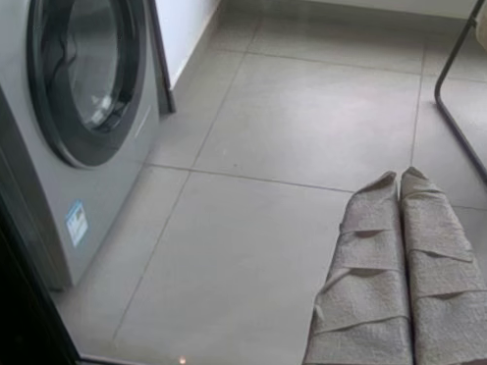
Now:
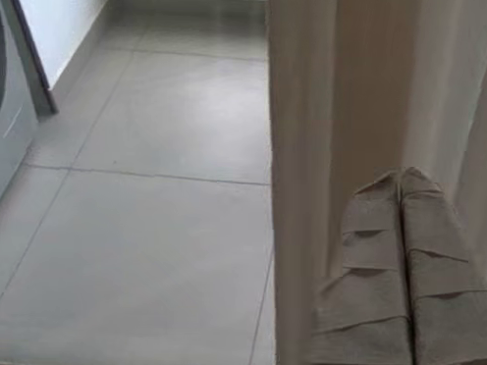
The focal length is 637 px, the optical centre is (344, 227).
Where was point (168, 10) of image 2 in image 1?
[276, 13]
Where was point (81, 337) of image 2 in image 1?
[217, 340]
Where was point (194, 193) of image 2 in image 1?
[317, 199]
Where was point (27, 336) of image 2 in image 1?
[162, 336]
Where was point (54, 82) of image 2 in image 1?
[174, 82]
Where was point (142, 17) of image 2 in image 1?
[251, 19]
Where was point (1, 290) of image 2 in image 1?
[133, 290]
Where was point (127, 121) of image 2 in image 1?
[244, 123]
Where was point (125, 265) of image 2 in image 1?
[254, 269]
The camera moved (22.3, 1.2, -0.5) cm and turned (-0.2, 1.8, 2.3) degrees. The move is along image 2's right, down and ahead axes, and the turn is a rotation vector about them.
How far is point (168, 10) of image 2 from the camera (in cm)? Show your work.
Match in image 1: (276, 13)
Lens distortion: small
With the camera's turn undone = (276, 13) rotated by (0.2, -1.8, -2.3) degrees = (247, 13)
Disparity in x = 247 - 168 = 79 px
Pixels from centre = 247 - 344 = -97 px
Depth = (focal length * move right - pixels from centre * move ahead) / disparity = (637 * 22.3 - (-97) * (-0.5)) / 79 = (14205.1 - 48.5) / 79 = 14156.6 / 79 = 179.2 cm
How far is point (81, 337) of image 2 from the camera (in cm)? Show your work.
Match in image 1: (217, 340)
Lens distortion: small
With the camera's turn undone = (217, 340) rotated by (0.2, -1.8, -2.3) degrees = (201, 344)
Disparity in x = 201 - 81 = 120 px
Pixels from centre = 201 - 344 = -143 px
Depth = (focal length * move right - pixels from centre * move ahead) / disparity = (637 * 22.3 - (-143) * (-0.5)) / 120 = (14205.1 - 71.5) / 120 = 14133.6 / 120 = 117.8 cm
